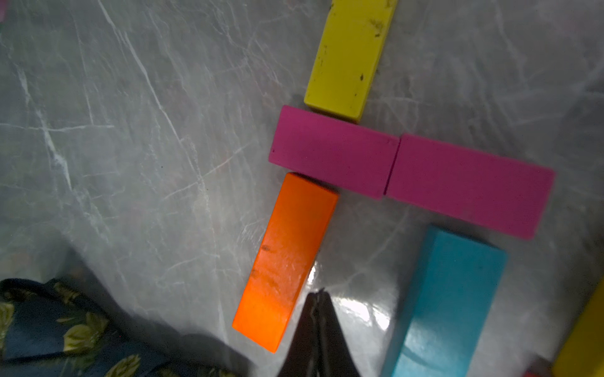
Operator: Which has the lower depth value, the surface at [488, 217] or the surface at [111, 51]?
Robot: the surface at [488, 217]
Operator: Which has the lower depth value, the surface at [314, 360] or the orange block at [287, 258]?
Robot: the surface at [314, 360]
Operator: Which has the lower depth value, the surface at [325, 54] or the surface at [59, 145]?
Robot: the surface at [325, 54]
Operator: Which has the lower depth value, the surface at [173, 210] or the surface at [512, 32]?
Robot: the surface at [512, 32]
Operator: how far the orange block at [287, 258] from the surface at [59, 145]
Report lengths in inches.
Robot: 7.8 inches
Operator: In the actual world, the surface at [173, 210] is how far from the surface at [488, 217] (inches)?
Robot: 6.8 inches
Operator: What's the 3D distance the surface at [512, 32] to the surface at [314, 360] (inches)?
Robot: 5.9 inches
